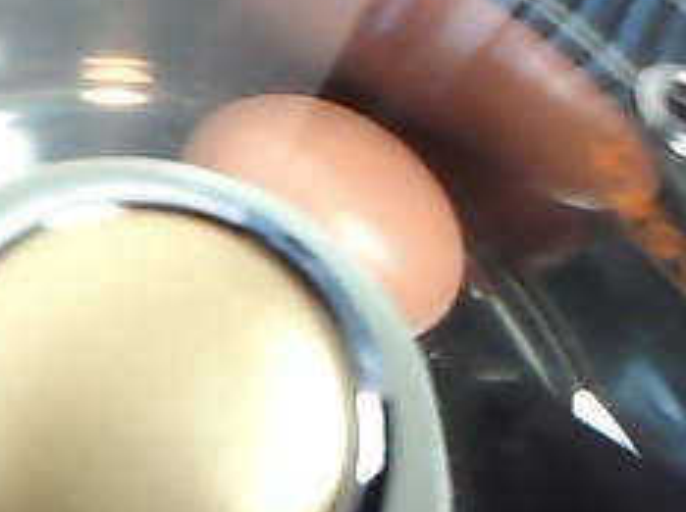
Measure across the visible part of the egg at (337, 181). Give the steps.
Actual size ≈ 5.5 cm
Opposite edges: (235, 103), (462, 276)
Apparent size = √((462 - 235)² + (276 - 103)²) = 285 px
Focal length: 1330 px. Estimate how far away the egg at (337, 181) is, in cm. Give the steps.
Depth = focal length · actual size / apparent size = 1330 · 5.5 / 285 = 25.7 cm
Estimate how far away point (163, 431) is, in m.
0.12
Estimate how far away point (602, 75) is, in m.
0.22
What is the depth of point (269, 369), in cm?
12.0
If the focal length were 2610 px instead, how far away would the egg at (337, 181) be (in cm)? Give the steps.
Depth = focal length · actual size / apparent size = 2610 · 5.5 / 285 = 50.4 cm
